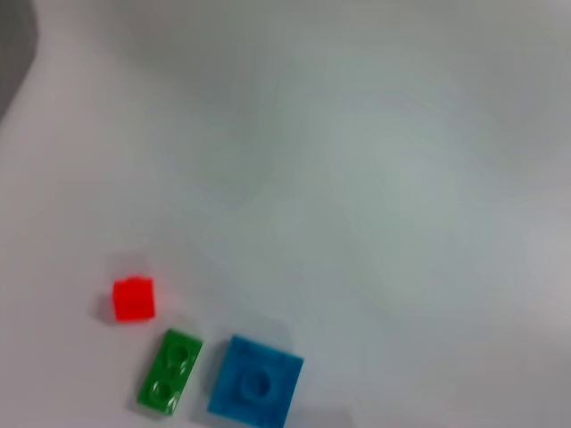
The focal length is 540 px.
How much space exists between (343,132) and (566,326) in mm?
139

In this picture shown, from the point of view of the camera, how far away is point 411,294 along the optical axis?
25.0cm

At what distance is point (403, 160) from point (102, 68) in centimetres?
14.6

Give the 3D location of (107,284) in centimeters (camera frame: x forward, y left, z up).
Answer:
(22.8, 7.2, -2.8)

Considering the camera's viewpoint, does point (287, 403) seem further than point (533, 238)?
No

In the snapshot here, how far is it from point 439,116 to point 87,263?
7.01 inches

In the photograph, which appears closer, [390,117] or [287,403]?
[287,403]

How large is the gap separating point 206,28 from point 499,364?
0.21 m

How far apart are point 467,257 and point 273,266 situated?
9.3cm

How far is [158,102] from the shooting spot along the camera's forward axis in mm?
247

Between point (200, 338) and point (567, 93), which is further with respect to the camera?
point (567, 93)

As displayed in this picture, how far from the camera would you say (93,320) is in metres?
0.22

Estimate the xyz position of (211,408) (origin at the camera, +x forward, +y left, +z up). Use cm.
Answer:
(21.7, 2.7, -7.6)

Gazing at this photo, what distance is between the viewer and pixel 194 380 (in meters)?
0.23

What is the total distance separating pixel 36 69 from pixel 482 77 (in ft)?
0.70

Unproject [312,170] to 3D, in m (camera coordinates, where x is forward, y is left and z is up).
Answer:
(0.253, -0.016, 0.022)

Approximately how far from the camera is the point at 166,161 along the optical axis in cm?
24.2

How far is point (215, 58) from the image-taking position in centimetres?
25.6

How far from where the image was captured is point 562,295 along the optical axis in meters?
0.26

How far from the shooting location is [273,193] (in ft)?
0.81

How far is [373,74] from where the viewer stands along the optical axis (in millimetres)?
268
